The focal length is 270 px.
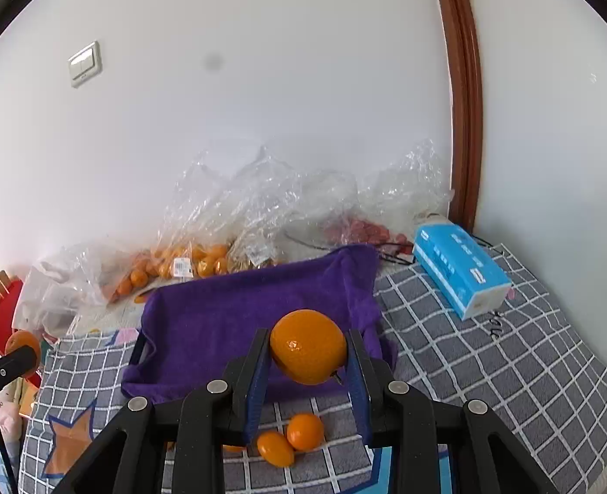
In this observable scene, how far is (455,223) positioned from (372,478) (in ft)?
1.997

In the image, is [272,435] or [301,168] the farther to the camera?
[301,168]

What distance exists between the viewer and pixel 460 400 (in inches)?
8.58

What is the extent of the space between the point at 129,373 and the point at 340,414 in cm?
27.1

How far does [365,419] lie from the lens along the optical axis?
0.065 m

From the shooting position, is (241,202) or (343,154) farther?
(343,154)

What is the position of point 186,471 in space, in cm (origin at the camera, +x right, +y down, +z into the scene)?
(-2.7, 5.0, 4.0)

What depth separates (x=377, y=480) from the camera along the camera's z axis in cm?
17.0

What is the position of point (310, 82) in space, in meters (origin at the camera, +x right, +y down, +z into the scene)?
(0.011, -0.318, 0.447)

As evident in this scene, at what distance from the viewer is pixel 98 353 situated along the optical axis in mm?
342

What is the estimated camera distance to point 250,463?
0.203m

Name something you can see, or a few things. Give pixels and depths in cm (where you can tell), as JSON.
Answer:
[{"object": "smaller orange", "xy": [306, 432], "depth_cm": 20.5}, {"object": "purple cloth", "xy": [260, 320], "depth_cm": 37.2}, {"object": "white light switch", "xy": [85, 64]}, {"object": "grey checked cloth", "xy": [520, 364], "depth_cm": 22.6}]

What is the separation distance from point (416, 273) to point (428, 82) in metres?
0.419

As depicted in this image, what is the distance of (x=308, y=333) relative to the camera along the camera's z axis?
0.334ft

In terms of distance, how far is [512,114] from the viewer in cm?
35.4

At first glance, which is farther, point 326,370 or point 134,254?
point 134,254

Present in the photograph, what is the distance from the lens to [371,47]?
41.6 centimetres

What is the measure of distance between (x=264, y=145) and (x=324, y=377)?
1.575 ft
